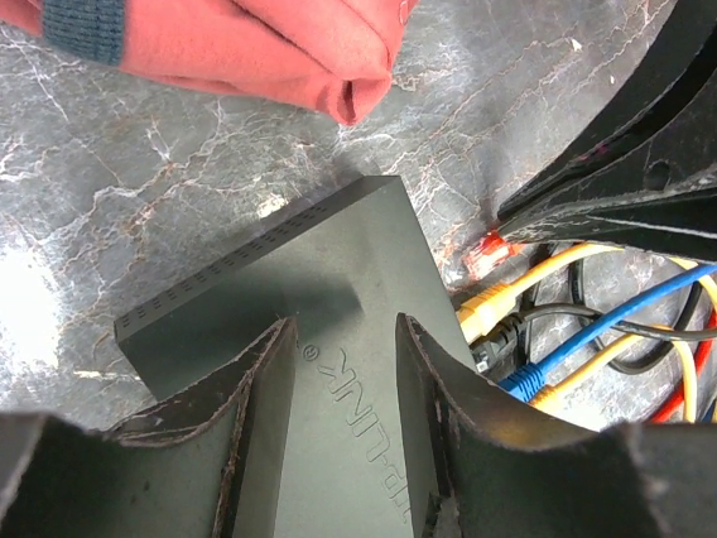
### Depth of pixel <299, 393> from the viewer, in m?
Roughly 0.158m.

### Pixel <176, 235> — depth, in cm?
Close to 15.7cm.

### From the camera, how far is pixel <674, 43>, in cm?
Estimated at 12.5cm.

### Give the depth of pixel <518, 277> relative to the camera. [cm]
Looks like 22.9cm.

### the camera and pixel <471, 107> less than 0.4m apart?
Yes.

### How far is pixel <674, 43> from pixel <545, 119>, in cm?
About 9.7cm apart.

